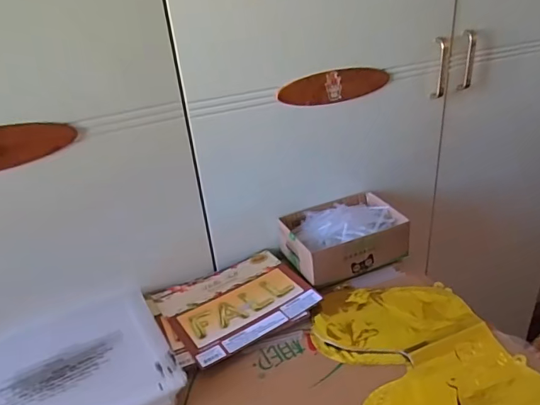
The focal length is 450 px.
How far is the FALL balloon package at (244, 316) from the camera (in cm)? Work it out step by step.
Opposite edges: (168, 344), (301, 277)
Actual size ≈ 21.7 cm
Size in pixels = √((301 - 168)² + (344 - 277)²) = 149 px
Depth = focal length · actual size / size in pixels = 450 · 21.7 / 149 = 65.5 cm
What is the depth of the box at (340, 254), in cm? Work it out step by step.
Opposite edges: (284, 256), (409, 220)
Actual size ≈ 21.4 cm
Size in pixels = √((409 - 284)² + (256 - 220)²) = 130 px
Depth = focal length · actual size / size in pixels = 450 · 21.4 / 130 = 74.1 cm
